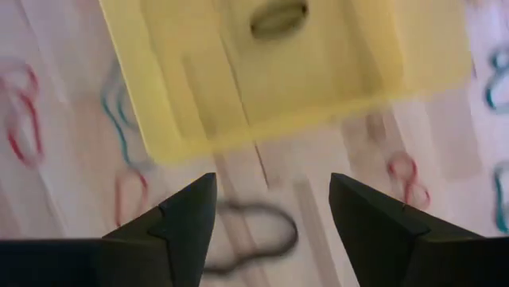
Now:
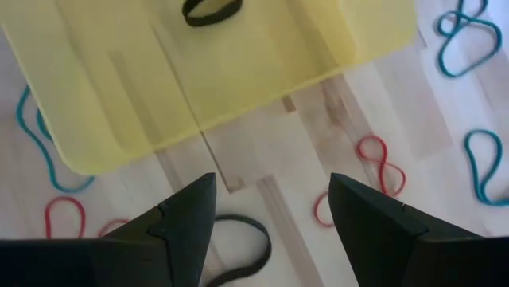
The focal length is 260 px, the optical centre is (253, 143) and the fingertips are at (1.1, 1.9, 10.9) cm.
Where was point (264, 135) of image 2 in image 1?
[306, 144]
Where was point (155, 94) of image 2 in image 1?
[216, 97]
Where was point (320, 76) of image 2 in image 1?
[367, 99]
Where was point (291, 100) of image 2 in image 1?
[336, 116]
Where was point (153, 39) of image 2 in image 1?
[220, 48]
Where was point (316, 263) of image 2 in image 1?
[334, 257]
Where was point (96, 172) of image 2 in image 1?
[164, 159]
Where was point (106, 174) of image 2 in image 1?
[169, 161]
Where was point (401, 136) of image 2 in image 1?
[432, 159]
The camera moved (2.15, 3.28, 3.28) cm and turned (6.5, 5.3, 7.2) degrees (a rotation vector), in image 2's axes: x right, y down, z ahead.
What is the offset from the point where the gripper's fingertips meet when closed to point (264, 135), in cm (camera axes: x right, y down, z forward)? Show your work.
Same point in image 1: (306, 144)
Lens distortion: small
With the camera's turn undone = (306, 144) rotated by (-6.5, -5.3, -7.2) degrees = (283, 168)
Parallax in y = 168 - 135 = 33 px
Pixels from centre = 168 - 143 = 25 px
Depth = (focal length * move down - pixels from centre * move ahead) / parallax = (260 * 3.28 - 25 * 3.28) / 33 = (852.8 - 82) / 33 = 770.8 / 33 = 23.4 cm
Right of the camera = (x - centre x) * depth / focal length = (264 - 253) * 23.4 / 260 = 1.0 cm
Down from the camera = (y - centre y) * depth / focal length = (135 - 143) * 23.4 / 260 = -0.7 cm
Offset = (right, down, depth) - fingertips = (1.0, -0.7, 23.4) - (1.1, 1.9, 10.9) = (-0.1, -2.6, 12.5) cm
Between the fingers? no
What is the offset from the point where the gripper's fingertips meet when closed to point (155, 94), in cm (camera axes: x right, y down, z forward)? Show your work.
Same point in image 1: (216, 97)
Lens distortion: small
With the camera's turn undone = (216, 97) rotated by (-6.5, -5.3, -7.2) degrees = (188, 133)
Parallax in y = 133 - 94 = 39 px
Pixels from centre = 133 - 143 = -10 px
Depth = (focal length * move down - pixels from centre * move ahead) / parallax = (260 * 3.28 - (-10) * 3.28) / 39 = (852.8 - (-32.8)) / 39 = 885.6 / 39 = 22.7 cm
Right of the camera = (x - centre x) * depth / focal length = (155 - 253) * 22.7 / 260 = -8.6 cm
Down from the camera = (y - centre y) * depth / focal length = (94 - 143) * 22.7 / 260 = -4.3 cm
Offset = (right, down, depth) - fingertips = (-8.6, -4.3, 22.7) - (1.1, 1.9, 10.9) = (-9.7, -6.2, 11.8) cm
Between the fingers? no
